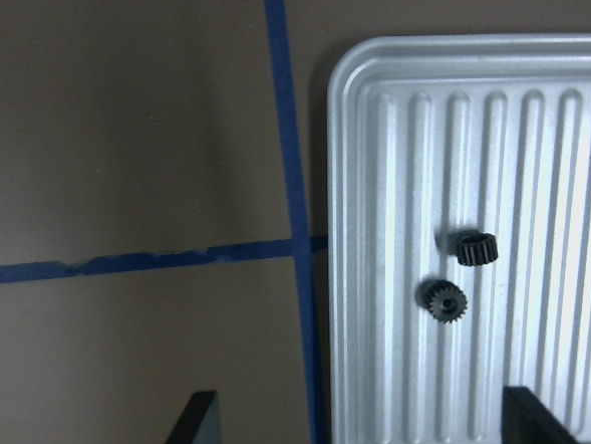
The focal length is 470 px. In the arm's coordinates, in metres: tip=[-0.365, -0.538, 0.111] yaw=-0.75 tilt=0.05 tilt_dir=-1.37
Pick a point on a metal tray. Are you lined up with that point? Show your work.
Metal tray: pixel (507, 136)
Where the gripper would land: (336, 303)
Error right in the picture ≈ 0.096 m
Error up in the picture ≈ 0.094 m
Picture right, in the arm's axes = (cos(yaw), sin(yaw)) = (cos(-0.75), sin(-0.75)) = (0.732, -0.682)
Picture up, in the arm's axes = (-sin(yaw), cos(yaw)) = (0.682, 0.732)
Move = error right × picture right + error up × picture up = 0.096 × (0.732, -0.682) + 0.094 × (0.682, 0.732) = (0.134, 0.003) m
Goal = tip + move = (-0.365, -0.538) + (0.134, 0.003) = (-0.231, -0.535) m
Length of the move = √(0.134² + 0.003²) = 0.134 m
Lined up (within 0.02 m)? 0.134 ≥ 0.02, so no
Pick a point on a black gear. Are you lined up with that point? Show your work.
Black gear: pixel (445, 300)
Where the gripper would land: (336, 303)
Error right in the picture ≈ 0.062 m
Error up in the picture ≈ 0.001 m
Picture right, in the arm's axes = (cos(yaw), sin(yaw)) = (cos(-0.75), sin(-0.75)) = (0.732, -0.682)
Picture up, in the arm's axes = (-sin(yaw), cos(yaw)) = (0.682, 0.732)
Move = error right × picture right + error up × picture up = 0.062 × (0.732, -0.682) + 0.001 × (0.682, 0.732) = (0.046, -0.042) m
Goal = tip + move = (-0.365, -0.538) + (0.046, -0.042) = (-0.319, -0.580) m
Length of the move = √(0.046² + (-0.042)²) = 0.062 m
Lined up (within 0.02 m)? 0.062 ≥ 0.02, so no
